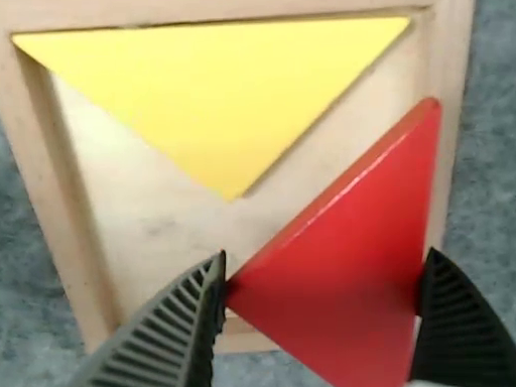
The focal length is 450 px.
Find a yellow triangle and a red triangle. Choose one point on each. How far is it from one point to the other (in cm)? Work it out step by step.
Yellow triangle: pixel (217, 82), depth ≈ 12.1 cm
Red triangle: pixel (348, 303), depth ≈ 12.2 cm
Gap across the image ≈ 6.9 cm
Depth gap = 12.2 - 12.1 = 0.1 cm
Straight-line distance = √(gap across the image² + depth gap²) = √(6.9² + 0.1²) = 6.9 cm
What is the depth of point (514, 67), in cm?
13.4
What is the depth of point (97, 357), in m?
0.09
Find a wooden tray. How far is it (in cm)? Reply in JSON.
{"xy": [21, 122], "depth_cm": 12.3}
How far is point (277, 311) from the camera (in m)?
0.12
